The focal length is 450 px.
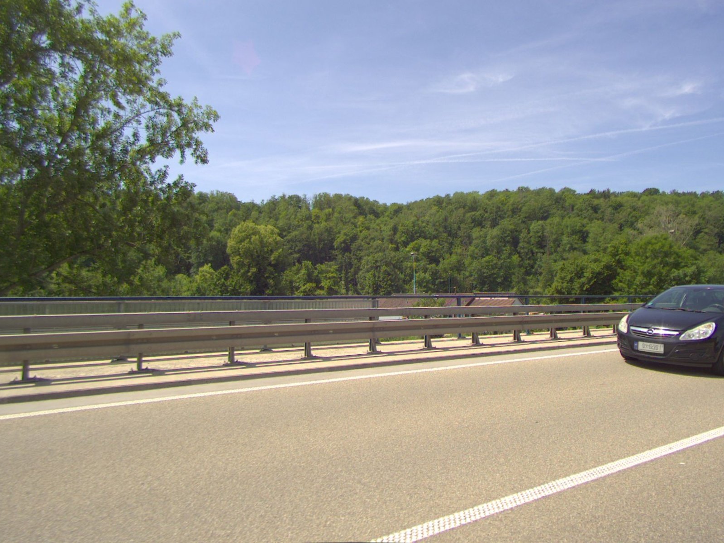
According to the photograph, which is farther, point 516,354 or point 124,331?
point 516,354

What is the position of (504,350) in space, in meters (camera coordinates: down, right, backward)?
(1.49, 2.78, -8.70)

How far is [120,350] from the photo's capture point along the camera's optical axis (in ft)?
23.6

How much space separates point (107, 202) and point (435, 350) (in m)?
19.6

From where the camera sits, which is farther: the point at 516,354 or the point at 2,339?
the point at 516,354

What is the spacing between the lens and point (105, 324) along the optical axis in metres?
7.05

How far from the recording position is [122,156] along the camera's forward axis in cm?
2088

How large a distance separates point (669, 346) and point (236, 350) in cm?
737

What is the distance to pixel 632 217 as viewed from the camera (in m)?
69.4

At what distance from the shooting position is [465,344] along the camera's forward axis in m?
8.88

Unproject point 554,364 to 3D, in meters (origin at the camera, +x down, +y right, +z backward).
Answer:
(1.48, 3.20, -7.44)

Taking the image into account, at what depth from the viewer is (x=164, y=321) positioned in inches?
295

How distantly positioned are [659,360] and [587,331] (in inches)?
140

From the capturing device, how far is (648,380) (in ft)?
21.3

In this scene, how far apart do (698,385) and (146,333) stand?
777 cm

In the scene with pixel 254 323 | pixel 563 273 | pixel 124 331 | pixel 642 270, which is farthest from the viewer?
pixel 563 273

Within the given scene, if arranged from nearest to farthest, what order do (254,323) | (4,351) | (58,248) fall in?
(4,351) < (254,323) < (58,248)

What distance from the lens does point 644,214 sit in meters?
67.8

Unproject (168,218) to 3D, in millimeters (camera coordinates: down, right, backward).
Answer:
(-2081, -7957, -18267)

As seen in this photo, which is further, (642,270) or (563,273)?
(563,273)

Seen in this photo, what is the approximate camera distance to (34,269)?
748 inches

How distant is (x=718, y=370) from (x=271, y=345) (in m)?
7.62

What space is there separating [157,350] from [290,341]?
2.37 m
